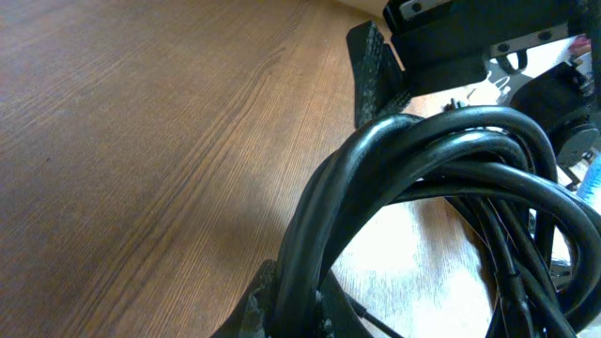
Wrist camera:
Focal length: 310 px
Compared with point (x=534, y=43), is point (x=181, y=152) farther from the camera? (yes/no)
yes
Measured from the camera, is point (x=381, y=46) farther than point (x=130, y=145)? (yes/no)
no
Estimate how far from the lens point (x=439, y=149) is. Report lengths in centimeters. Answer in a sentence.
Looking through the camera, point (x=439, y=149) is about 8.4 centimetres away.
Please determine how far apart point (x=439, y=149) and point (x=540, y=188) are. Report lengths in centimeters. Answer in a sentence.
From point (x=439, y=149) to point (x=540, y=188) it is 4.0 centimetres.
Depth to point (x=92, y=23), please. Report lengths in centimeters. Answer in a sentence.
The camera is separated from point (x=92, y=23) by 42.9 centimetres.
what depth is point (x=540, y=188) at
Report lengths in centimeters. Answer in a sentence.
In camera coordinates, point (x=540, y=188) has a depth of 9.4 centimetres.
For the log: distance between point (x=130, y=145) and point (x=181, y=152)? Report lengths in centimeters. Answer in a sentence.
Taking depth into account, point (x=130, y=145) and point (x=181, y=152) are 4.9 centimetres apart.
